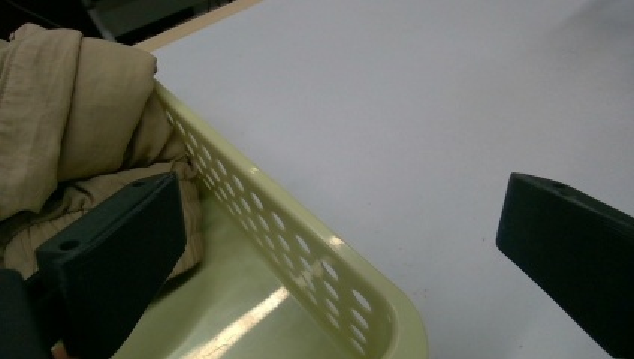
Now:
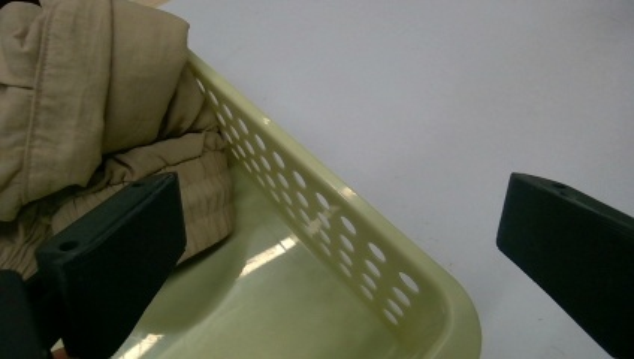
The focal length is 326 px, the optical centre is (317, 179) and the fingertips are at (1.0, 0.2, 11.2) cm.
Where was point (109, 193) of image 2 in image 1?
[68, 221]
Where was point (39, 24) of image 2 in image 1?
[3, 56]
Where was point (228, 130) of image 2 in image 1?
[197, 160]
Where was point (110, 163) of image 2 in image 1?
[69, 190]
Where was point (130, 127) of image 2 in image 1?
[90, 154]
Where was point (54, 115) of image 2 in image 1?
[9, 141]
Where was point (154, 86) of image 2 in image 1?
[117, 114]
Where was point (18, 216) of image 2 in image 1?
out of view
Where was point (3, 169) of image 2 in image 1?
out of view
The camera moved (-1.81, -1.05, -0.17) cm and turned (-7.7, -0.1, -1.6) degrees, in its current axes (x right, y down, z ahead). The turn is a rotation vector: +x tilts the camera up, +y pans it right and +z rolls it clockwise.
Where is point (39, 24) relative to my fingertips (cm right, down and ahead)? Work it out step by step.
Match in image 1: (3, 56)
Lens distortion: small
Without the rotation = (3, 56) rotated by (7.7, 0.1, 1.6) degrees = (-12, -6)
Disparity in x = -12 - 39 = -51 px
Pixels from centre = -12 - 317 = -329 px
Depth = (focal length * move right - pixels from centre * move ahead) / disparity = (326 * (-1.81) - (-329) * (-0.17)) / (-51) = (-590.06 - 55.93) / (-51) = -645.99 / (-51) = 12.7 cm
Right of the camera = (x - centre x) * depth / focal length = (39 - 317) * 12.7 / 326 = -10.8 cm
Down from the camera = (y - centre y) * depth / focal length = (24 - 179) * 12.7 / 326 = -6.0 cm
From the fingertips = (right, down, depth) - fingertips = (-10.8, -6.0, 12.7) - (1.0, 0.2, 11.2) = (-11.8, -6.2, 1.5) cm
Would the fingertips close on that exact spot? no
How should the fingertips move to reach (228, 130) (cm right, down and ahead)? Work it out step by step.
Match in image 1: (197, 160)
Lens distortion: small
Without the rotation = (197, 160) rotated by (7.7, 0.1, 1.6) degrees = (197, 112)
Disparity in x = 197 - 228 = -31 px
Pixels from centre = 197 - 317 = -120 px
Depth = (focal length * move right - pixels from centre * move ahead) / disparity = (326 * (-1.81) - (-120) * (-0.17)) / (-31) = (-590.06 - 20.4) / (-31) = -610.46 / (-31) = 19.7 cm
Right of the camera = (x - centre x) * depth / focal length = (228 - 317) * 19.7 / 326 = -5.4 cm
Down from the camera = (y - centre y) * depth / focal length = (130 - 179) * 19.7 / 326 = -3.0 cm
From the fingertips = (right, down, depth) - fingertips = (-5.4, -3.0, 19.7) - (1.0, 0.2, 11.2) = (-6.4, -3.2, 8.5) cm
Would the fingertips close on that exact spot? no
